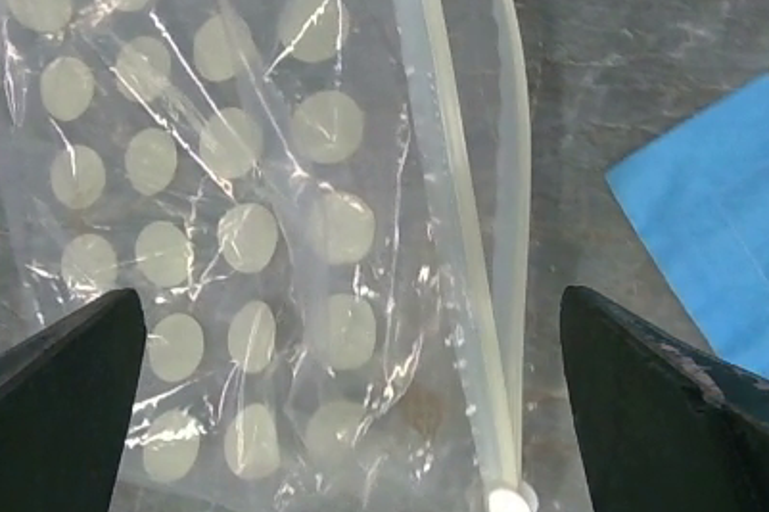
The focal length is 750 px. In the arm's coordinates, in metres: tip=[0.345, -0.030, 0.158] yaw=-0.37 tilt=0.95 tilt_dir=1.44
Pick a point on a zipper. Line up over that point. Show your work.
Zipper: at (451, 154)
Going straight down, the gripper lands at: (469, 271)
Offset right in the image ≈ 0.010 m (measured parallel to the ground, though from here the point appears left of the landing spot)
Offset up in the image ≈ 0.036 m
Image right, in the arm's axes = (cos(yaw), sin(yaw)) = (cos(-0.37), sin(-0.37)) = (0.932, -0.362)
Image up, in the arm's axes = (-sin(yaw), cos(yaw)) = (0.362, 0.932)
Move = offset right × image right + offset up × image up = 0.010 × (0.932, -0.362) + 0.036 × (0.362, 0.932) = (0.022, 0.030) m
Target = tip + move = (0.345, -0.030) + (0.022, 0.030) = (0.367, 0.000) m
Distance to move = √(0.022² + 0.030²) = 0.037 m
Lined up before the move (within 0.02 m)? 0.037 ≥ 0.02, so no
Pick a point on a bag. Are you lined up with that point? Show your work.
Bag: at (351, 307)
Going straight down, the gripper lands at: (469, 271)
Offset right in the image ≈ -0.048 m
Offset up in the image ≈ -0.015 m
Image right, in the arm's axes = (cos(yaw), sin(yaw)) = (cos(-0.37), sin(-0.37)) = (0.932, -0.362)
Image up, in the arm's axes = (-sin(yaw), cos(yaw)) = (0.362, 0.932)
Move = offset right × image right + offset up × image up = -0.048 × (0.932, -0.362) + (-0.015) × (0.362, 0.932) = (-0.050, 0.003) m
Target = tip + move = (0.345, -0.030) + (-0.050, 0.003) = (0.295, -0.027) m
Distance to move = √((-0.050)² + 0.003²) = 0.050 m
Lined up (within 0.02 m)? 0.050 ≥ 0.02, so no
